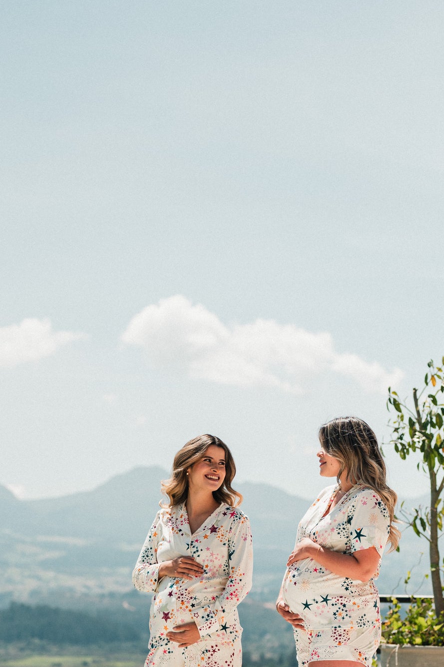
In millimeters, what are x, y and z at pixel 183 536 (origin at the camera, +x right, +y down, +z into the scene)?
(-157, 819, 4460)

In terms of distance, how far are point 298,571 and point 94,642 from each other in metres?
69.2

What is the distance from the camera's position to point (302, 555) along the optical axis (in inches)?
165

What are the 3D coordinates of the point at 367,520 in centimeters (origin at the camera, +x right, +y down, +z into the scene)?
(55, 70, 416)

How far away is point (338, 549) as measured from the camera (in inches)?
165

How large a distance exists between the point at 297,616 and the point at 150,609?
696 millimetres

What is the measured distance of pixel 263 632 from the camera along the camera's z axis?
71.1 metres

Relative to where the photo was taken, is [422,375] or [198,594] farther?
[422,375]

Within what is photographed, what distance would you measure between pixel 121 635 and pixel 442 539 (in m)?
69.5

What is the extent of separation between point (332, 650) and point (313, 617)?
0.15m

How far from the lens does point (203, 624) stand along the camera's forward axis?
14.0ft

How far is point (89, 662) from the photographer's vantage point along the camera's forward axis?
61.9 meters

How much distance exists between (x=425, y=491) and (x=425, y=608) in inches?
28.7

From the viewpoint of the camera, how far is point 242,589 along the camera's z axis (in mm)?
4364

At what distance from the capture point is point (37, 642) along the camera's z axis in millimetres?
67806

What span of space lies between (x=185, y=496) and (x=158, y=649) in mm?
620

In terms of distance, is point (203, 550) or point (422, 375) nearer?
point (203, 550)

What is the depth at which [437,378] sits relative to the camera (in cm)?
669

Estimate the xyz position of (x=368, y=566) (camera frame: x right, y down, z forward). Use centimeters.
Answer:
(54, 86, 410)

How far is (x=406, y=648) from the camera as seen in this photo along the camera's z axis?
6.46 m
